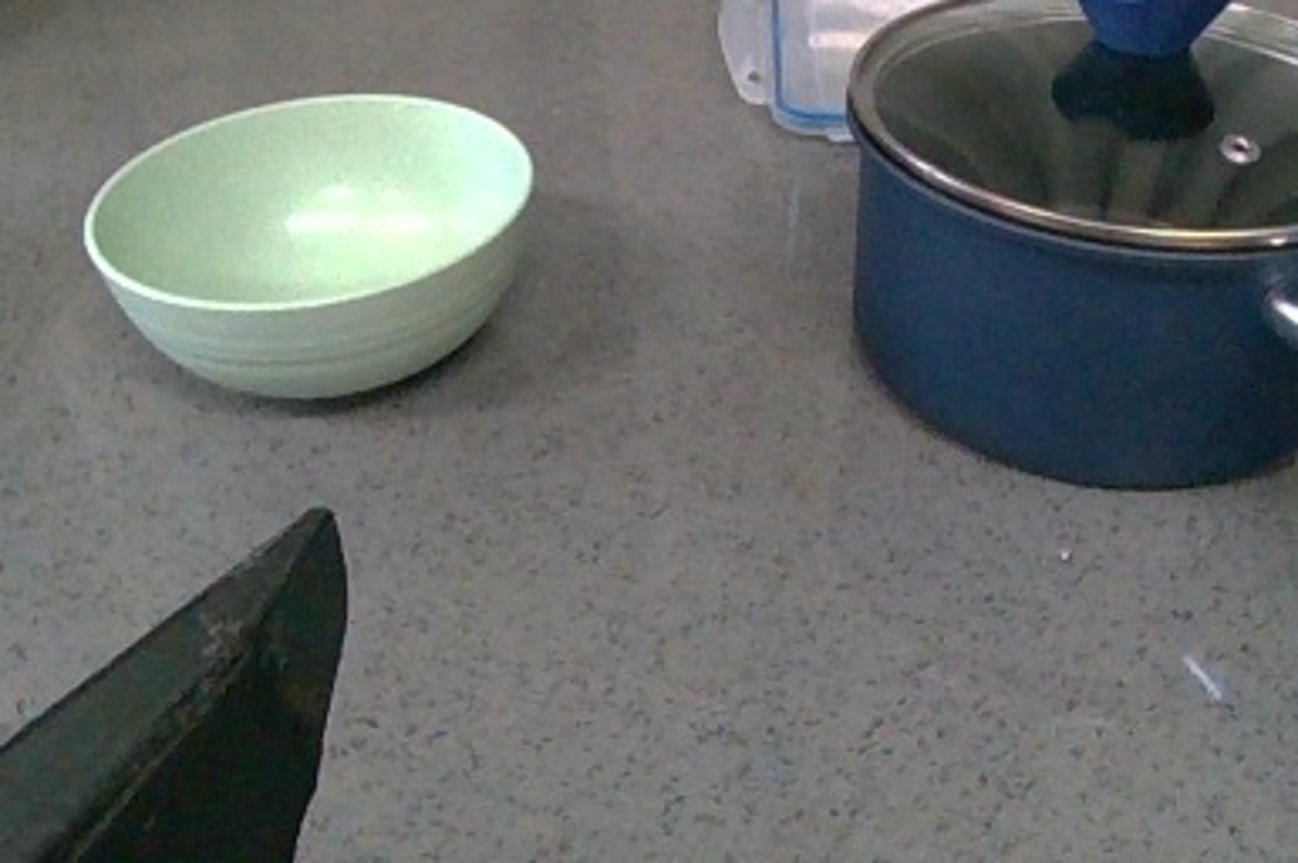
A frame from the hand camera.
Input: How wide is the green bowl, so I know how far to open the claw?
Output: 12.5 cm
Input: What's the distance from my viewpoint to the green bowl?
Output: 47.4 cm
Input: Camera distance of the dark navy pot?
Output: 33.6 cm
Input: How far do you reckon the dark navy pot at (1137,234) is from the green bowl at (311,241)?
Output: 28.8 cm
